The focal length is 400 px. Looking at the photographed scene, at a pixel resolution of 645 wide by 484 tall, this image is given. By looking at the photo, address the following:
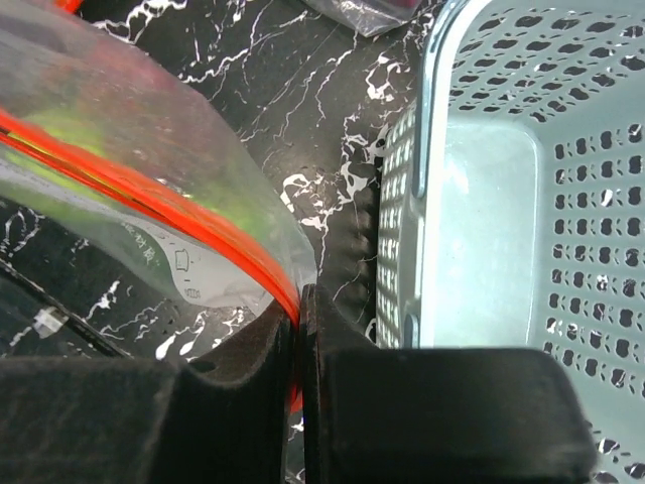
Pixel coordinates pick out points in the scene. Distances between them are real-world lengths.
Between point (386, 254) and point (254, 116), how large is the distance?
0.540 ft

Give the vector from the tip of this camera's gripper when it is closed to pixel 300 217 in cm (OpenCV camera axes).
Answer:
(-1.2, -4.2, 19.9)

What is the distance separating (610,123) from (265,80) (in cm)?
27.3

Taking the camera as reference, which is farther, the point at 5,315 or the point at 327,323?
the point at 5,315

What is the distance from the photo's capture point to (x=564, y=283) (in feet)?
1.11

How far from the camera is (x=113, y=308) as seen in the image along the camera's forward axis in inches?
13.15

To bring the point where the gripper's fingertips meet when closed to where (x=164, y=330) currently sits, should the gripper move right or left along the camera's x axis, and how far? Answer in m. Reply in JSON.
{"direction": "left", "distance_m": 0.128}

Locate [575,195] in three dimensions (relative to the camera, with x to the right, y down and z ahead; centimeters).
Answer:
(21.2, -4.2, 32.9)

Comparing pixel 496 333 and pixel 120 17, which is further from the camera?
pixel 496 333

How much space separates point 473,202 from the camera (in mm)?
362

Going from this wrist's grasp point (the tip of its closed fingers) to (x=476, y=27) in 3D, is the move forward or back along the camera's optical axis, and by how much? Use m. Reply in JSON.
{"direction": "forward", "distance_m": 0.060}

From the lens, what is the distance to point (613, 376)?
28.6cm

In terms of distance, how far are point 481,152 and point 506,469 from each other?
370mm

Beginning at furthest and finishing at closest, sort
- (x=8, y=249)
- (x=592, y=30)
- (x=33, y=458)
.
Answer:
(x=8, y=249)
(x=592, y=30)
(x=33, y=458)

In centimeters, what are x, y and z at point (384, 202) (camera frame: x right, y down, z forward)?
(4.8, -3.4, 31.4)

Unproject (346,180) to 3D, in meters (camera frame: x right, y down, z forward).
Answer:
(0.020, -0.057, 0.352)

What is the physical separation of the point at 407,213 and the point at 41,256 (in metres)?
0.30

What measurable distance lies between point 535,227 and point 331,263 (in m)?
0.19

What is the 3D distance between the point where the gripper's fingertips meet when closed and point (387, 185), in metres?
0.18

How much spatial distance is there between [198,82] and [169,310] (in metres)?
0.20

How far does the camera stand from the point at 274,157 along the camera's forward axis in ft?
1.13

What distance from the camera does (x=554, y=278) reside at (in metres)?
0.35

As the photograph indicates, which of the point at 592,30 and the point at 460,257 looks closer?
the point at 592,30

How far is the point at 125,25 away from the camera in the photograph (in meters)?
0.32

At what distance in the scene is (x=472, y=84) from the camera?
290mm

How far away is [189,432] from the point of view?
4.0 cm

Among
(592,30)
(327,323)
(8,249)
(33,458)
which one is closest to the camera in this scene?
(33,458)
